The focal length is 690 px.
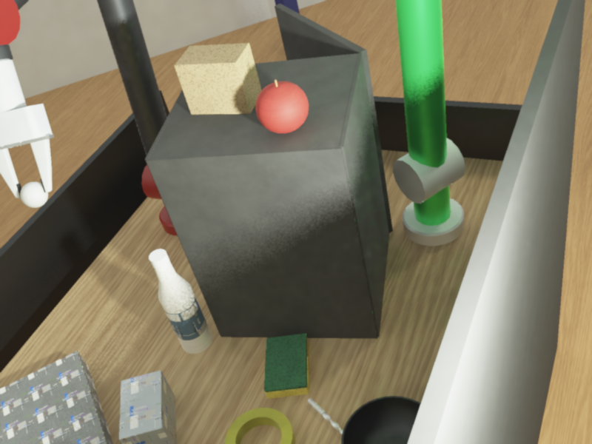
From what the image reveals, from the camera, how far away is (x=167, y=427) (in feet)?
3.654

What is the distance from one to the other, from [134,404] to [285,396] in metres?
0.251

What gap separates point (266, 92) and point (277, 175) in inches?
4.79

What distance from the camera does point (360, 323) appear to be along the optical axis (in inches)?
47.31

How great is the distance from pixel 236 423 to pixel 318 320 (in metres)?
0.228

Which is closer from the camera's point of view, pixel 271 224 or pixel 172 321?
pixel 271 224

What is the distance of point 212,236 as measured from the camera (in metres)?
1.115

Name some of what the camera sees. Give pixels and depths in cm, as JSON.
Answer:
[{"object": "box", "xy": [147, 411], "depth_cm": 111.0}, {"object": "bottle", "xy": [180, 305], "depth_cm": 119.8}]

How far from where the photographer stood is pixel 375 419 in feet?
3.553

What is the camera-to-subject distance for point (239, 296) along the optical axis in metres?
1.208

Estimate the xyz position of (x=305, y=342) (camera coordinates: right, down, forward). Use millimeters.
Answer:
(16, 214, 1217)

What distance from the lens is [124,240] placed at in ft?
5.169

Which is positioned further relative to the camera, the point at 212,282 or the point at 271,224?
the point at 212,282

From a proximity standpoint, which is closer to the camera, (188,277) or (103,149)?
(188,277)

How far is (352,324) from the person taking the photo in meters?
1.208

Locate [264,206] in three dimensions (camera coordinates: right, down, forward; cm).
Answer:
(-4.8, -2.4, 105.0)

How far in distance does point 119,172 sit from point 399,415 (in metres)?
0.989

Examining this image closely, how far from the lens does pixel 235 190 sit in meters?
1.038
